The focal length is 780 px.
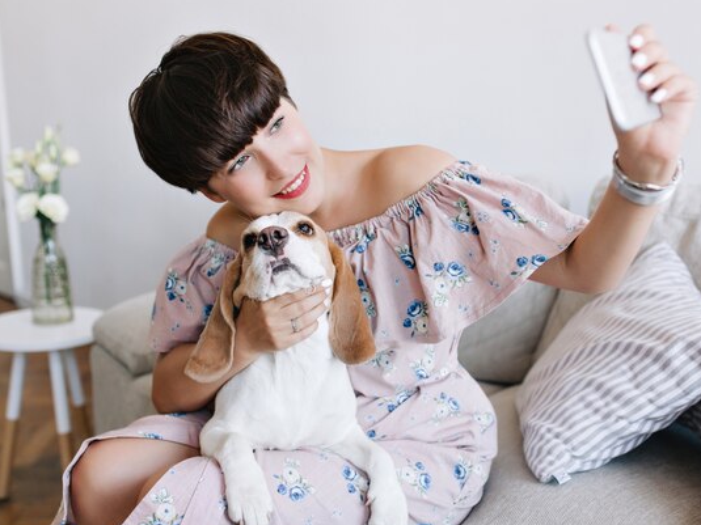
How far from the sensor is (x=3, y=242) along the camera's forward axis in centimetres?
422

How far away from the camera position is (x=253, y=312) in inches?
44.0

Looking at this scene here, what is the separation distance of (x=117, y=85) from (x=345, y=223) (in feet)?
6.52

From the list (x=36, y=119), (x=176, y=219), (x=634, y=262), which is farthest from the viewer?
(x=36, y=119)

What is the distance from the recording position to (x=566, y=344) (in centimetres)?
147

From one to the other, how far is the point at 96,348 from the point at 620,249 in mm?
1471

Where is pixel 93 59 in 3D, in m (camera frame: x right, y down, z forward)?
(-1.01, -0.80, 3.07)

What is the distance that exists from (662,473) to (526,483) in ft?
0.72

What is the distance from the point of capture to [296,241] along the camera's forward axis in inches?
41.5

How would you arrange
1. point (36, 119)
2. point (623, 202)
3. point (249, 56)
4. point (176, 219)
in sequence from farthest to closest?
1. point (36, 119)
2. point (176, 219)
3. point (249, 56)
4. point (623, 202)

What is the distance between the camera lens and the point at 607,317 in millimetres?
1418

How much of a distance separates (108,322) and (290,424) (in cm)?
102

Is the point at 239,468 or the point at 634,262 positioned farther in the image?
the point at 634,262

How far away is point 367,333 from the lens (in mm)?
1136

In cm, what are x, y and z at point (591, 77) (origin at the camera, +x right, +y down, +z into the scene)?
(57, -43, 184)

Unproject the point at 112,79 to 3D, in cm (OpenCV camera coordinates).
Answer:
(-92, -71, 300)

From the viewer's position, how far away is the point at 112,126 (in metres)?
3.05

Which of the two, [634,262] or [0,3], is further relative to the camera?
[0,3]

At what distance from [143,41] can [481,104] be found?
4.66ft

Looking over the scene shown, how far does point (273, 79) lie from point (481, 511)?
751 millimetres

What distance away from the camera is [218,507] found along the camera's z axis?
101cm

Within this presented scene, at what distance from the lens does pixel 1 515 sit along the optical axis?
208 centimetres

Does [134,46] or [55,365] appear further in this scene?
[134,46]
